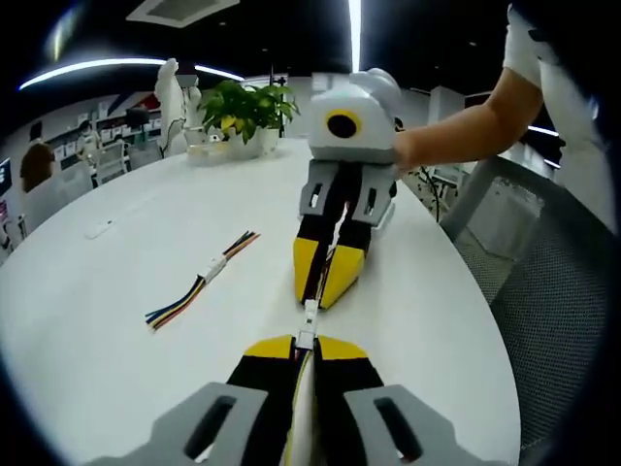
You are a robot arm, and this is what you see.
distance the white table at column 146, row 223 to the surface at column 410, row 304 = 37 centimetres
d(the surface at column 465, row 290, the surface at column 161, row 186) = 64 centimetres
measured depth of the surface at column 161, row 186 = 42 centimetres
